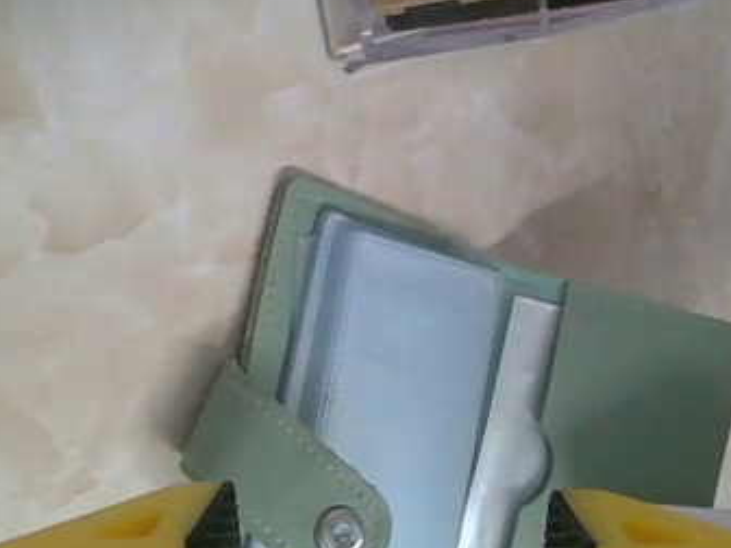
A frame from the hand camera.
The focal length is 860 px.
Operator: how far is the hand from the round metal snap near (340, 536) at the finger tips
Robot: 7.1cm
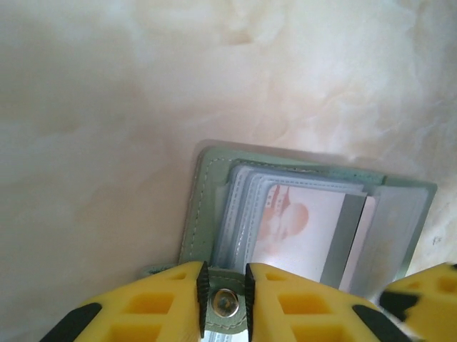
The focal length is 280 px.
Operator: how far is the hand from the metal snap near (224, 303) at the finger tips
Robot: 1.3cm
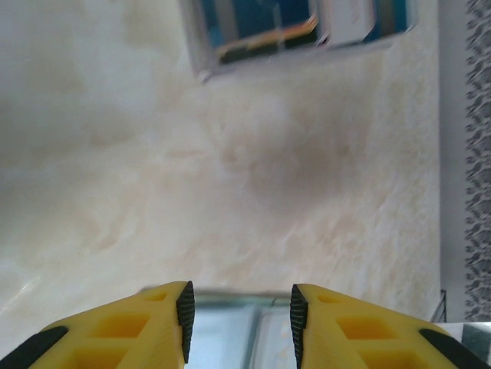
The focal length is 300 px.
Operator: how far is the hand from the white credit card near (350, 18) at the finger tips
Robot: 15.0cm
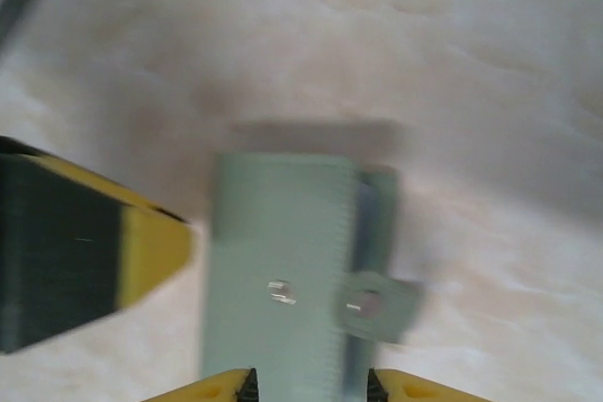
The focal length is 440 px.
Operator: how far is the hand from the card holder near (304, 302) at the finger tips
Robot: 7.1cm
